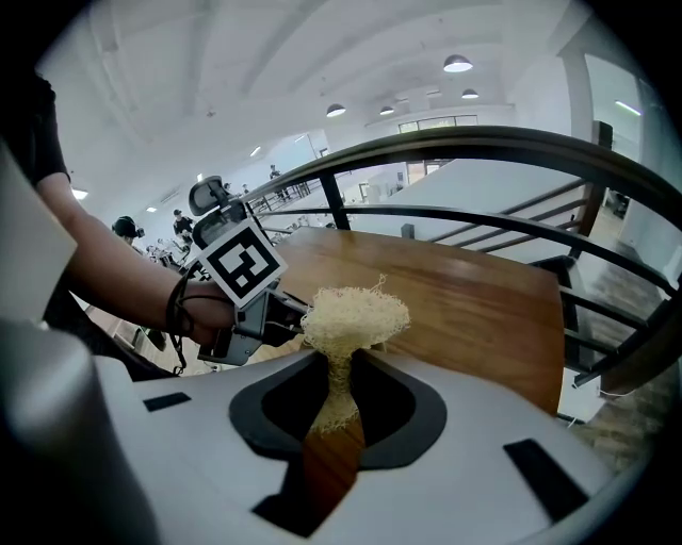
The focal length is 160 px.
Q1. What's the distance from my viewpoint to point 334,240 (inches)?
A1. 24.0 inches.

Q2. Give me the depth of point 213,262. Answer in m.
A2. 0.128 meters.

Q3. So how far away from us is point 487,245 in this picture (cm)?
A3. 149.3 centimeters.

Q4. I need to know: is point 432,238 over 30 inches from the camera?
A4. Yes.

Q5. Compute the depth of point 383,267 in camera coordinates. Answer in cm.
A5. 40.9 centimeters.

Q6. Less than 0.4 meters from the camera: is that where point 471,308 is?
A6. Yes.

